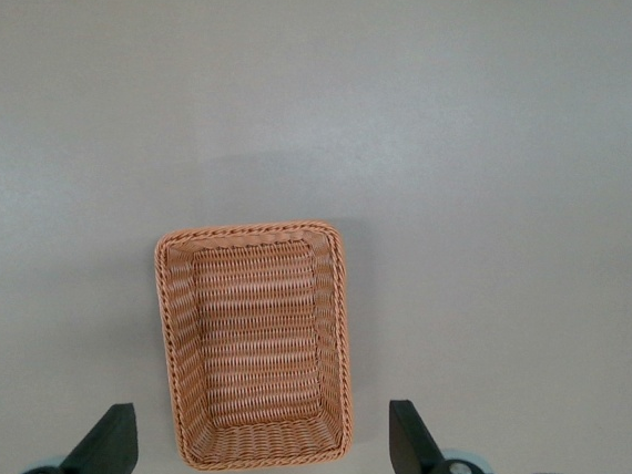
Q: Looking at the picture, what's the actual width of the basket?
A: Just about 9.5 inches.
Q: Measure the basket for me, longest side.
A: It's about 13.5 inches long.
